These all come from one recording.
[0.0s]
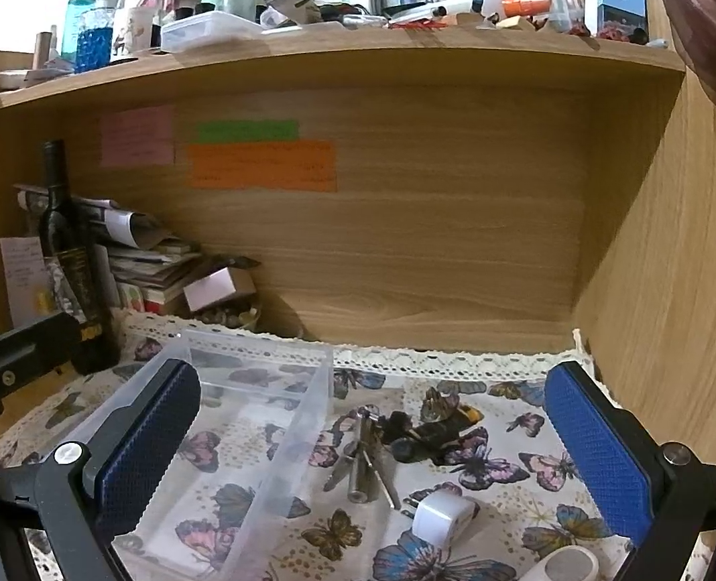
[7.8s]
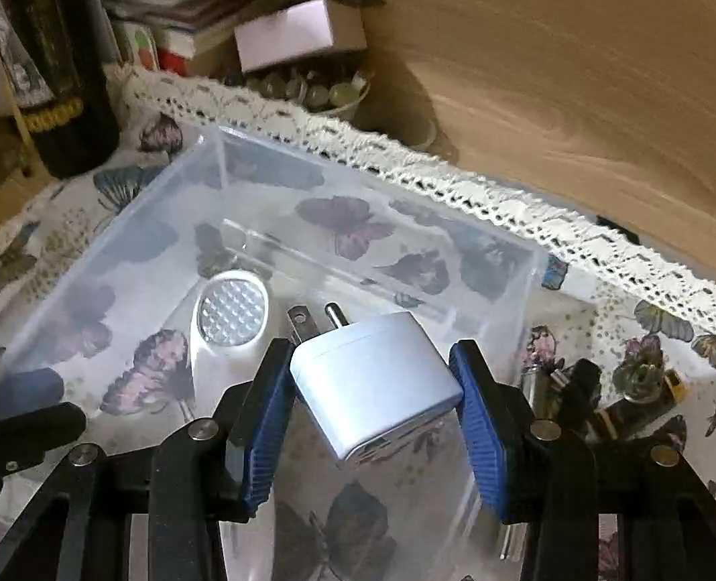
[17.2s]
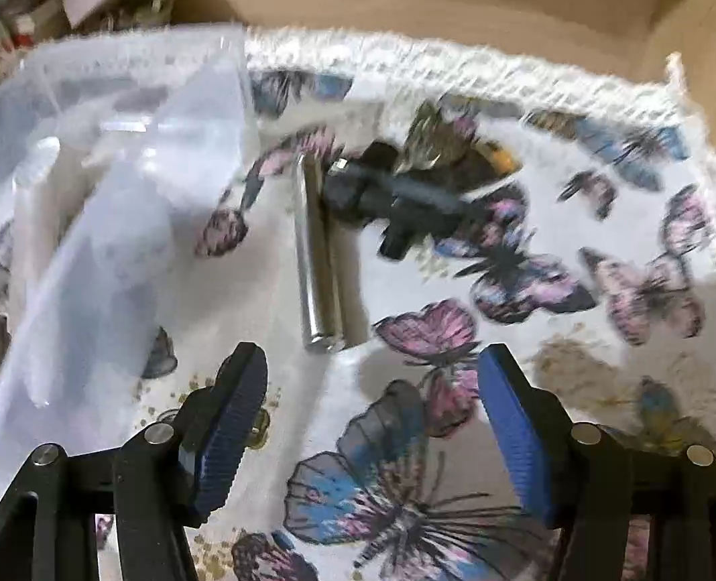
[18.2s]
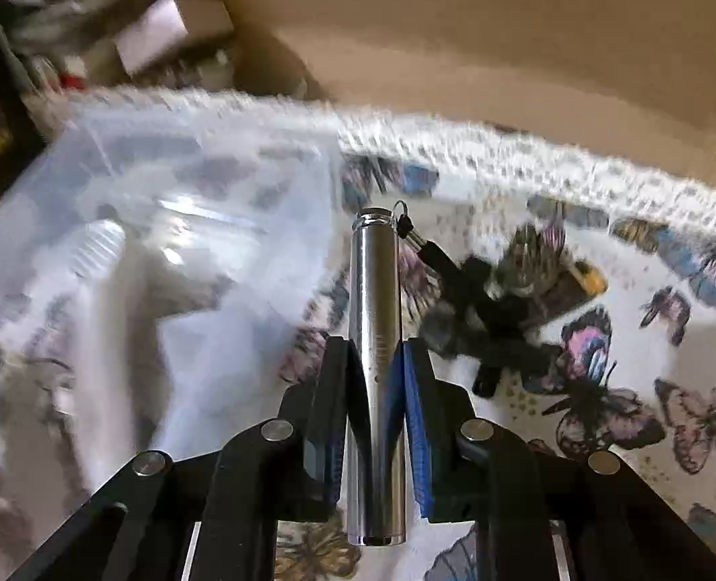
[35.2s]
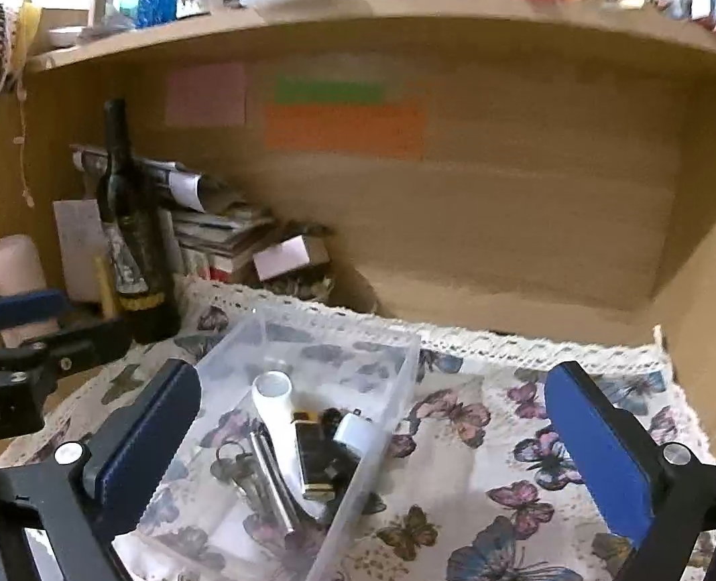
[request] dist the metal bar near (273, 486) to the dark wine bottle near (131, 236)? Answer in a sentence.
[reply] Taking depth into account, the metal bar near (273, 486) and the dark wine bottle near (131, 236) are 30.3 cm apart.
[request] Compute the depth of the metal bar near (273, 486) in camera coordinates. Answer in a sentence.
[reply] In this image, the depth of the metal bar near (273, 486) is roughly 27.8 cm.
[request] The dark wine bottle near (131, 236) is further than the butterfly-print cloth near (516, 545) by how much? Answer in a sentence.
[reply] The difference in camera distance, the dark wine bottle near (131, 236) minus the butterfly-print cloth near (516, 545), is 16.5 cm.
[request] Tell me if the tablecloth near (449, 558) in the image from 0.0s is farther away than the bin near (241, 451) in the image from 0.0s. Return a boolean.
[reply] False
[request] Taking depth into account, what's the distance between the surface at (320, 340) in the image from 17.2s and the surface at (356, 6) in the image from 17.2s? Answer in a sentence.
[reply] Going straight from the surface at (320, 340) in the image from 17.2s to the surface at (356, 6) in the image from 17.2s covers 28.4 cm.
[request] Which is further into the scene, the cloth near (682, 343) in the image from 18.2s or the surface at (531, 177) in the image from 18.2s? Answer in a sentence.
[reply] Between the cloth near (682, 343) in the image from 18.2s and the surface at (531, 177) in the image from 18.2s, the one lying at greater depth is the surface at (531, 177) in the image from 18.2s.
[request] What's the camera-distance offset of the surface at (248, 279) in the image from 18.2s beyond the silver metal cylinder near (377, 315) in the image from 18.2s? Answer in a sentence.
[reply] From the viewpoint, the surface at (248, 279) in the image from 18.2s is farther than the silver metal cylinder near (377, 315) in the image from 18.2s by approximately 9.5 cm.
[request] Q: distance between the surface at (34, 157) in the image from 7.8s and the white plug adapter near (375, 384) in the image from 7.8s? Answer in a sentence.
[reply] distance from the surface at (34, 157) in the image from 7.8s to the white plug adapter near (375, 384) in the image from 7.8s is roughly 36.4 cm
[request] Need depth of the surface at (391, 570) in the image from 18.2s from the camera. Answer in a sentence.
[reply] The camera is separated from the surface at (391, 570) in the image from 18.2s by 13.6 cm.
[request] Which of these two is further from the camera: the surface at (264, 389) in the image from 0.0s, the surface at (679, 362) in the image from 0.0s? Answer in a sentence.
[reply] As for the surface at (264, 389) in the image from 0.0s and the surface at (679, 362) in the image from 0.0s, the farther away is the surface at (264, 389) in the image from 0.0s.
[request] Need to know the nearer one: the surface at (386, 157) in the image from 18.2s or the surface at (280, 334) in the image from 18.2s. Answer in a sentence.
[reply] Comparing the surface at (386, 157) in the image from 18.2s and the surface at (280, 334) in the image from 18.2s, the smaller distance from the camera belongs to the surface at (280, 334) in the image from 18.2s.
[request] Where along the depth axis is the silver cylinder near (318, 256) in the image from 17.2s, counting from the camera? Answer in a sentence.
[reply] Relative to the camera, the silver cylinder near (318, 256) in the image from 17.2s sits at a depth of 17.3 cm.
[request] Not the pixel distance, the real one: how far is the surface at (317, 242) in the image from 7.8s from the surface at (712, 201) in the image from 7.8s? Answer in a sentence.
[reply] Measured point to point, the surface at (317, 242) in the image from 7.8s and the surface at (712, 201) in the image from 7.8s are 31.9 cm apart.
